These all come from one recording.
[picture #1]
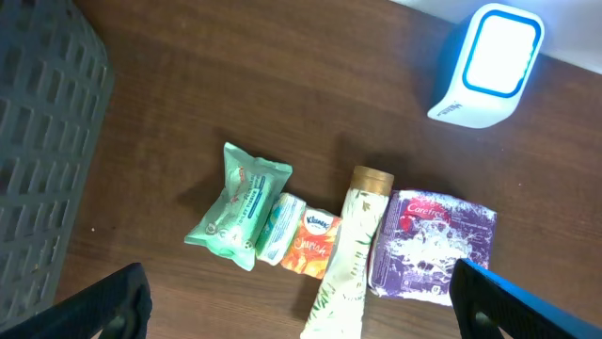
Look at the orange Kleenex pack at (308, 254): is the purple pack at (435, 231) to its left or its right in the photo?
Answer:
right
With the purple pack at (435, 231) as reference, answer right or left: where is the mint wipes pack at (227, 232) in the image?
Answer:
left
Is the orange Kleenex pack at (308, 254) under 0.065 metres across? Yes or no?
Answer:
yes
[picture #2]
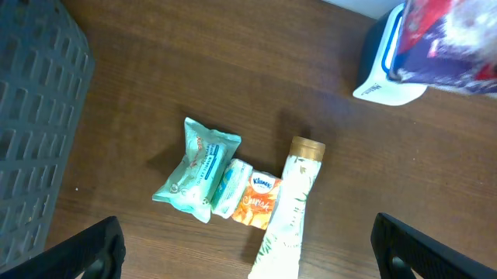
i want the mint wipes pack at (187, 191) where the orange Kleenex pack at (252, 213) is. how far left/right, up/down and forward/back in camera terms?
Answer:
0.083 metres to the right, then 0.036 metres down, then 0.026 metres forward
